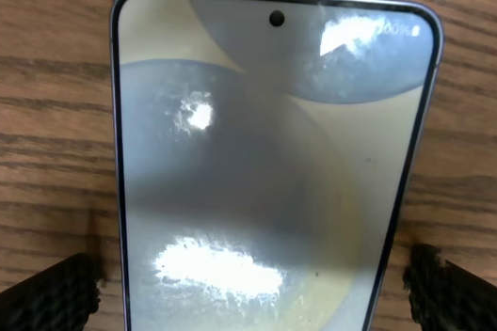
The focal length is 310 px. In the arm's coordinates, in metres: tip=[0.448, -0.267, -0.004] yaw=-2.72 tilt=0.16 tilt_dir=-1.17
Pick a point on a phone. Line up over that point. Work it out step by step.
Phone: at (262, 153)
Where the gripper would land: (240, 270)
Offset right in the picture: about 0.005 m
Offset up in the picture: about 0.040 m
Picture right, in the arm's axes = (cos(yaw), sin(yaw)) = (cos(-2.72), sin(-2.72)) = (-0.912, -0.409)
Picture up, in the arm's axes = (-sin(yaw), cos(yaw)) = (0.409, -0.912)
Move = offset right * picture right + offset up * picture up = 0.005 * (-0.912, -0.409) + 0.040 * (0.409, -0.912) = (0.012, -0.039) m
New position = tip + move = (0.448, -0.267) + (0.012, -0.039) = (0.460, -0.306) m
Distance to move = sqrt(0.012^2 + (-0.039)^2) = 0.041 m
Lined up already (within 0.02 m)? 0.041 >= 0.02, so no
